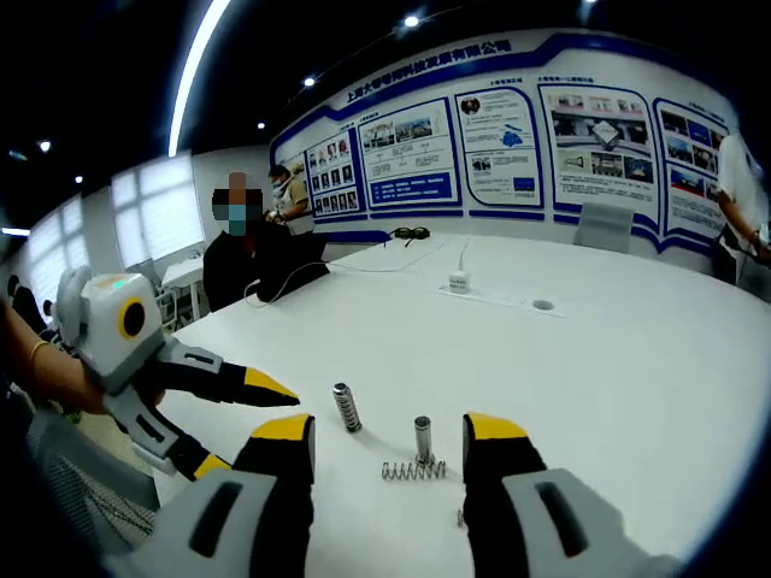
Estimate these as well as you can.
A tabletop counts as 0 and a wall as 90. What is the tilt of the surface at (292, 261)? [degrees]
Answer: 63 degrees
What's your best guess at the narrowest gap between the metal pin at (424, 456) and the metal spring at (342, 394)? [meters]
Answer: 0.07 m
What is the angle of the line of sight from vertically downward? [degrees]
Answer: 69 degrees
